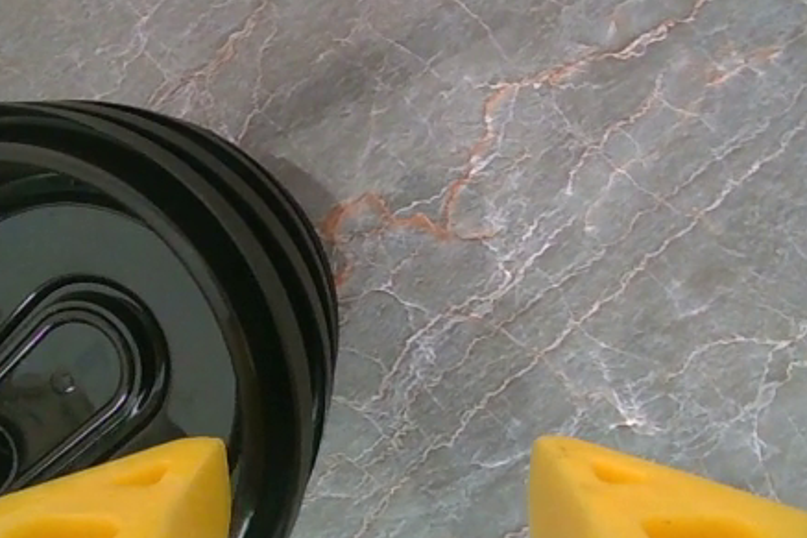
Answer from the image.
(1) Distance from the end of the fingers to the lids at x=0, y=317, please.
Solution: 2.9 in
